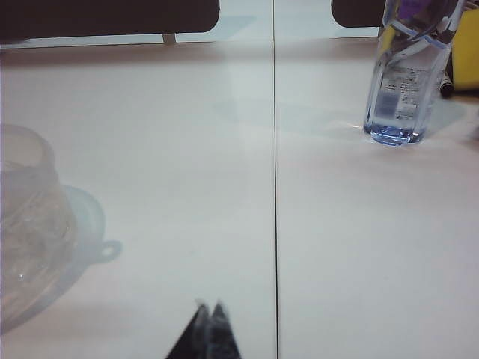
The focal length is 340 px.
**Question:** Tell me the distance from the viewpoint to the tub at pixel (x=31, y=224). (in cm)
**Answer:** Approximately 22.4 centimetres.

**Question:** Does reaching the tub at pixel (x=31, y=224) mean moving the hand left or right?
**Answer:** The tub at pixel (x=31, y=224)? left.

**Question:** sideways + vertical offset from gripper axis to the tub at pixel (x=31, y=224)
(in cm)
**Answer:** Shift 13.3 centimetres left and 6.1 centimetres down.

